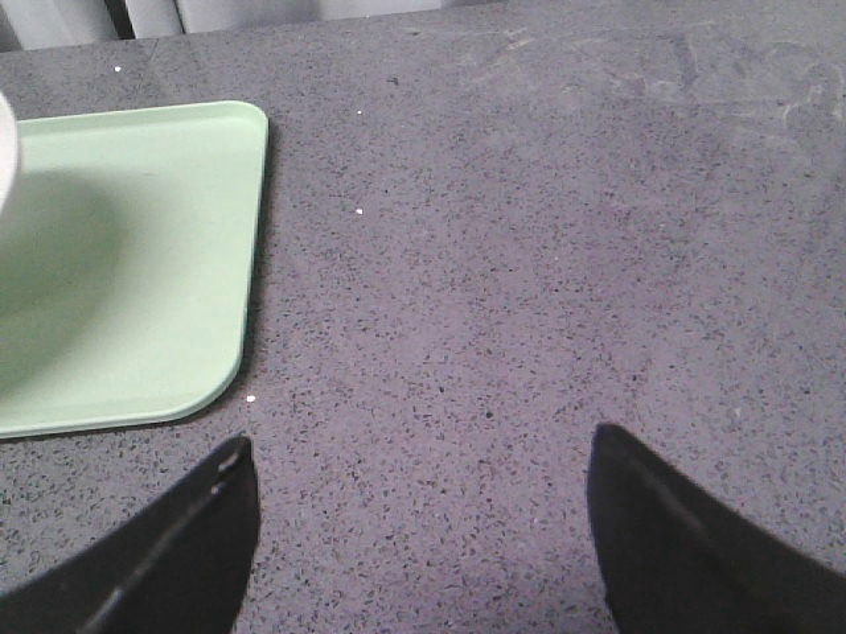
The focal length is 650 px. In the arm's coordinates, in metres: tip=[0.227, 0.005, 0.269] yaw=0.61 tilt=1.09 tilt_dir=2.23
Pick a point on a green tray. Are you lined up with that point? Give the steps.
Green tray: at (127, 223)
Spot straight below the gripper: below the picture
Gap right in the picture ~ -0.204 m
Gap up in the picture ~ 0.260 m
Picture right, in the arm's axes = (cos(yaw), sin(yaw)) = (cos(0.61), sin(0.61)) = (0.820, 0.573)
Picture up, in the arm's axes = (-sin(yaw), cos(yaw)) = (-0.573, 0.820)
Move = gap right * picture right + gap up * picture up = -0.204 * (0.820, 0.573) + 0.260 * (-0.573, 0.820) = (-0.316, 0.096) m
Target = tip + move = (0.227, 0.005) + (-0.316, 0.096) = (-0.089, 0.101) m
Length of the move = sqrt((-0.316)**2 + 0.096**2) = 0.330 m
Lined up (within 0.02 m)? 0.330 >= 0.02, so no
